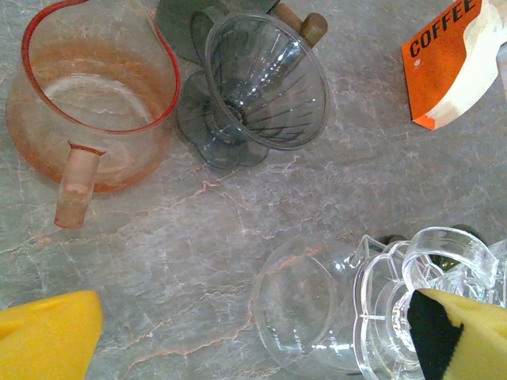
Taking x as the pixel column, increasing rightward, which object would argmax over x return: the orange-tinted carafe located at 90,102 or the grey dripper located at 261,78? the grey dripper
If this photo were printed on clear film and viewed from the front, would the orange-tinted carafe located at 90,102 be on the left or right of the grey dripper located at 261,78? left
